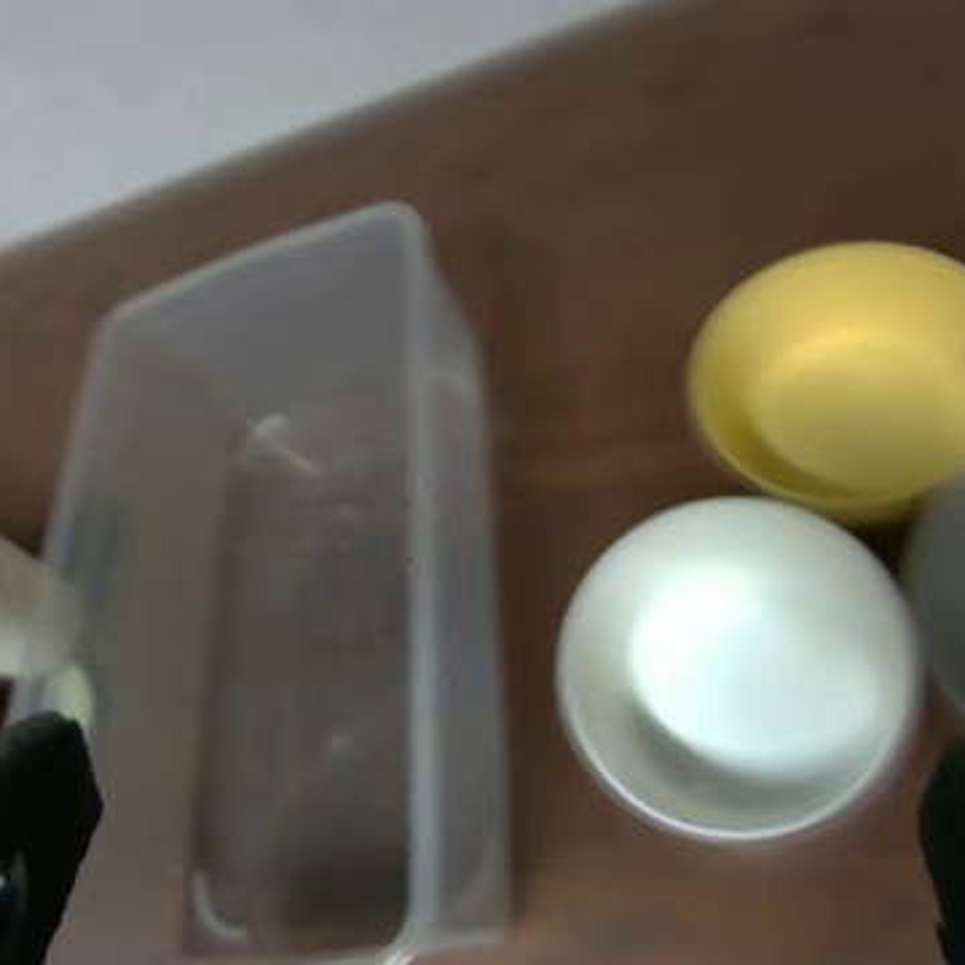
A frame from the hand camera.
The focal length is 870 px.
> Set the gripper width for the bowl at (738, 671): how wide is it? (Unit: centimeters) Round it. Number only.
12
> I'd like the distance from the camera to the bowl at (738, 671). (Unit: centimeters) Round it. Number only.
34
